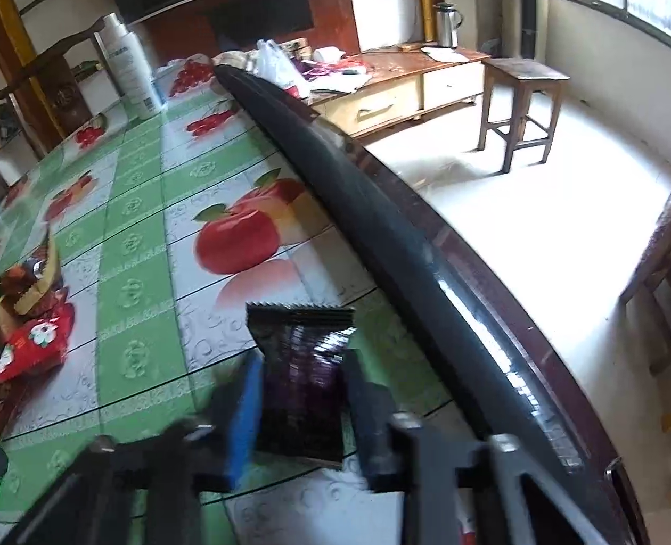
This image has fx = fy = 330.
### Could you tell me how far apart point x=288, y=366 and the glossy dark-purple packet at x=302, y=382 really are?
About 0.8 cm

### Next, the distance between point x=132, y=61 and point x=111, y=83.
About 72.9 cm

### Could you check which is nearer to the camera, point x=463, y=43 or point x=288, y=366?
Point x=288, y=366

